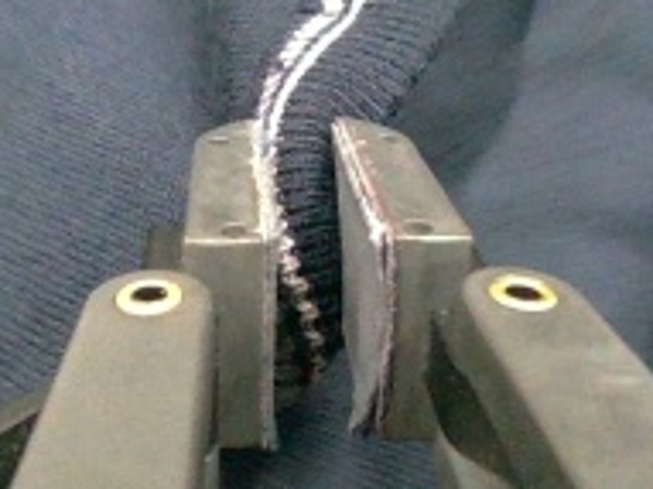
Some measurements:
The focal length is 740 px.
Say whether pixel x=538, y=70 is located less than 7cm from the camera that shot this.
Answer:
no
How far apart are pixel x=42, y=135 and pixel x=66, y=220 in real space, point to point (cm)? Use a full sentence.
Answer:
Pixel x=42, y=135 and pixel x=66, y=220 are 2.4cm apart.
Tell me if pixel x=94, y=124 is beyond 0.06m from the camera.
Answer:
yes
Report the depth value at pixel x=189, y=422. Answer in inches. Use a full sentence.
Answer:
The estimated depth of pixel x=189, y=422 from the camera is 2.4in.
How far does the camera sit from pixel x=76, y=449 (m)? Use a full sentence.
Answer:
Looking through the camera, pixel x=76, y=449 is about 0.058m away.
